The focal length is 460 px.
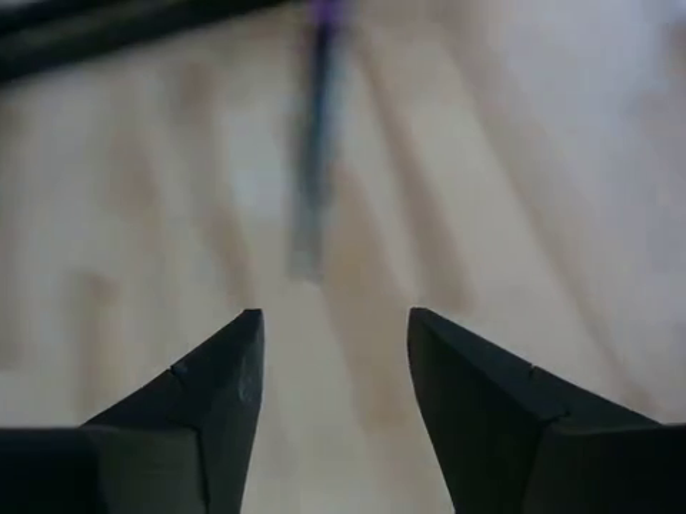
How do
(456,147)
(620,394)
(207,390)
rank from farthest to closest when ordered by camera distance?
(456,147) → (620,394) → (207,390)

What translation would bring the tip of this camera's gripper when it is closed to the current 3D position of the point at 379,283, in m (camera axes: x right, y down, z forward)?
(0.022, -0.002, 0.188)

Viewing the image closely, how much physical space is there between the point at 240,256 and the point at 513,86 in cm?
22.9

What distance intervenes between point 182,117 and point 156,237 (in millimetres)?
98

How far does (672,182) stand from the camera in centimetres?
31.6

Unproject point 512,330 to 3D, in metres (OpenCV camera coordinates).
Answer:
(0.100, 0.044, 0.286)

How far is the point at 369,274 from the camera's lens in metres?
0.300

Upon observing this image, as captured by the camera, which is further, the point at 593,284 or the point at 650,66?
the point at 650,66

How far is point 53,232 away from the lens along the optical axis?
0.317 meters

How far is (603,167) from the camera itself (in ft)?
1.051

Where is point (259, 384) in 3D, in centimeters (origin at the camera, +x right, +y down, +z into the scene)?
(-1.8, 2.7, 9.8)

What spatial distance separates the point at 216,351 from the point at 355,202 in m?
0.245

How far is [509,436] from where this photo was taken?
0.224 ft

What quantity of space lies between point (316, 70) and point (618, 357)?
27.8 centimetres

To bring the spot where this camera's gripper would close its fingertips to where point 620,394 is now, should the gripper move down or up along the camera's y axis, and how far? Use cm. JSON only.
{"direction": "down", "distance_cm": 5.9}

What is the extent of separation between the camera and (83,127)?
345 mm

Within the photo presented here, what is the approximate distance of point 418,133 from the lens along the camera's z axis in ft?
1.094

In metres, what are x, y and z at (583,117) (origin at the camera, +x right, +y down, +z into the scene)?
(0.164, -0.096, 0.334)

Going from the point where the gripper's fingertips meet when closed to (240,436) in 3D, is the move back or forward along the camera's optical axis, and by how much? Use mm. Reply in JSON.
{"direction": "back", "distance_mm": 28}

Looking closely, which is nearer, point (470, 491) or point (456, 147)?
point (470, 491)

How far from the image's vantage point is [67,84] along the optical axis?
0.361 meters

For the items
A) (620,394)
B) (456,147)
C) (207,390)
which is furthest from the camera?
(456,147)

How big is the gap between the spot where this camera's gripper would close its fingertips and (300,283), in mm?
191

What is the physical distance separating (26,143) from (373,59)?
0.279 m

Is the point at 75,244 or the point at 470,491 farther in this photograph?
the point at 75,244

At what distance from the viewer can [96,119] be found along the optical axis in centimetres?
34.8

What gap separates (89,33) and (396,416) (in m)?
0.377
